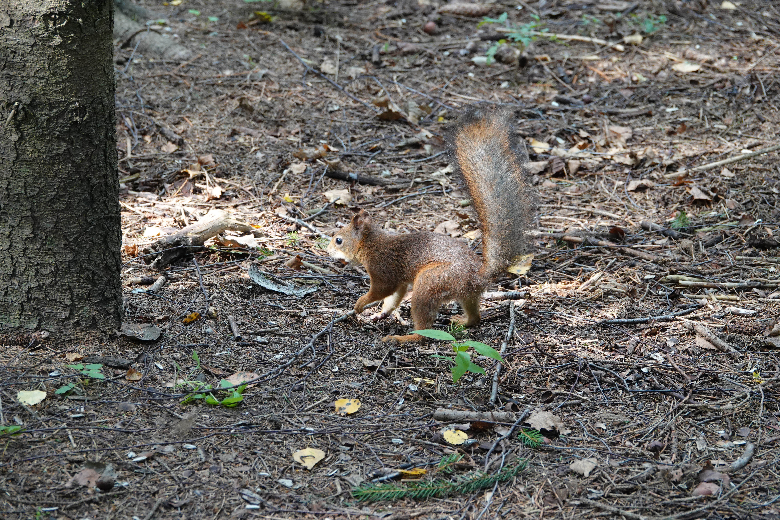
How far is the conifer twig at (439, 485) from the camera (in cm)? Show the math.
Edge pixels: (355, 497), (524, 469)
Actual size ≈ 19.4 cm
Size in the image = √((524 − 355)² + (497 − 469)²) = 171 px
Focal length ≈ 3450 px
Distance from the camera = focal length × actual size ÷ size in the image = 3450 × 19.4 ÷ 171 = 391.4 cm
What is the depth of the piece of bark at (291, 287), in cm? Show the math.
Edge pixels: (248, 268), (315, 291)
Actual size ≈ 9.2 cm
Size in the image = √((315 − 248)² + (291 − 268)²) = 71 px
Distance from the camera = focal length × actual size ÷ size in the image = 3450 × 9.2 ÷ 71 = 447.0 cm
